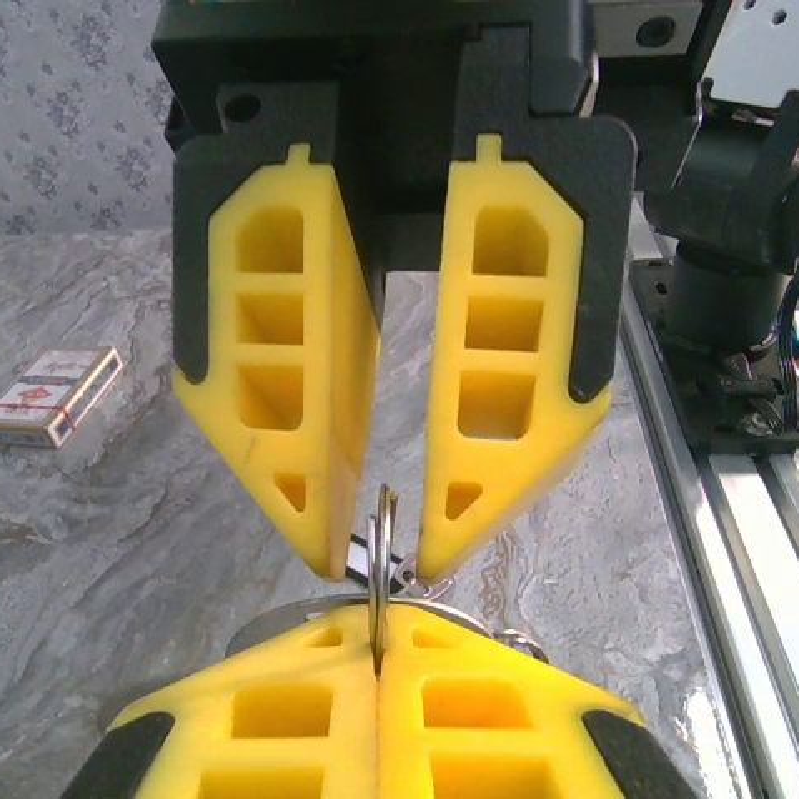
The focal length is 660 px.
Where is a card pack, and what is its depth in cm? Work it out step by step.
Position in the image: (49, 397)
Opposite edges: (8, 442), (103, 347)
Apparent span = √((103 − 8)² + (442 − 347)²) = 134 px
Physical span ≈ 9.1 cm
Depth = focal length × physical span / apparent span = 660 × 9.1 / 134 = 44.8 cm
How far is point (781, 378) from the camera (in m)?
0.370
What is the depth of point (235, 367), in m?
0.100
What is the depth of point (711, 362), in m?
0.385
